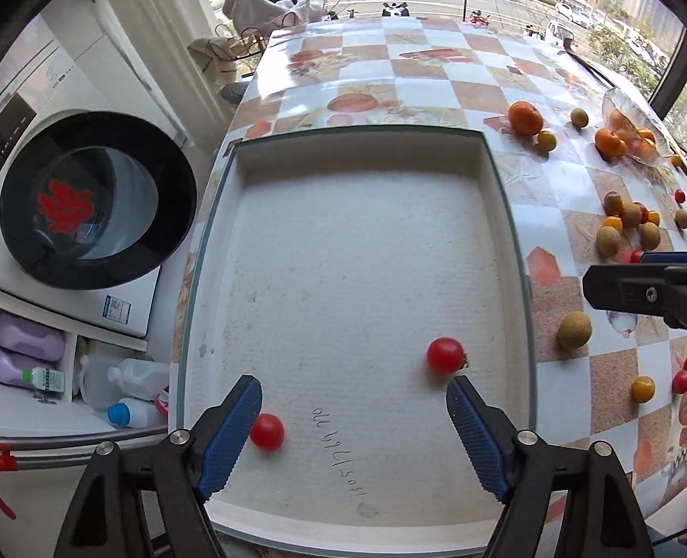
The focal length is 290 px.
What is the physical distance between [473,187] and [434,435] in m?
0.188

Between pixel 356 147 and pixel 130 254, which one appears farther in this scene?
pixel 130 254

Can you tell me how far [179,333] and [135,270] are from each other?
0.600 m

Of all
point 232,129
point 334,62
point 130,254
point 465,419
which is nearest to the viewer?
point 465,419

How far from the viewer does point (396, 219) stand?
20.5 centimetres

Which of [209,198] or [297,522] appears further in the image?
[209,198]

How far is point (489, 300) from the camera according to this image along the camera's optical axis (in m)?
0.175

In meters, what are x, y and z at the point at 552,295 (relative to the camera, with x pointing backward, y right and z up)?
(-0.172, 0.155, -0.009)

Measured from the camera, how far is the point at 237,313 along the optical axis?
196 millimetres

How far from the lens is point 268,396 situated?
171 millimetres

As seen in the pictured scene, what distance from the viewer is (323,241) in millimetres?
207

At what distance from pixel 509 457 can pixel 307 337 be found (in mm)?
143

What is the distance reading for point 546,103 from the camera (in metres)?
0.246

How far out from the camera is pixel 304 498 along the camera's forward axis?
14.3 cm

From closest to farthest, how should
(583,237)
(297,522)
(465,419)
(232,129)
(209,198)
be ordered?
(465,419) → (297,522) → (583,237) → (209,198) → (232,129)

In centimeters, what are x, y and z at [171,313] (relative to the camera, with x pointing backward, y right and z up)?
(-84.3, -58.4, -10.6)

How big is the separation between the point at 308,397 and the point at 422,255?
0.395ft

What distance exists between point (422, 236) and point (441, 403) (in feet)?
0.372

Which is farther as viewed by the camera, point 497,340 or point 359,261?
point 359,261

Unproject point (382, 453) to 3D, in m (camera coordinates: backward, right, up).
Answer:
(-0.148, 0.023, -0.105)

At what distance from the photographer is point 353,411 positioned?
0.526 ft

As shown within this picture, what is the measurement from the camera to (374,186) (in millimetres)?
219

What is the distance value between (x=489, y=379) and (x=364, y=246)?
0.404 ft
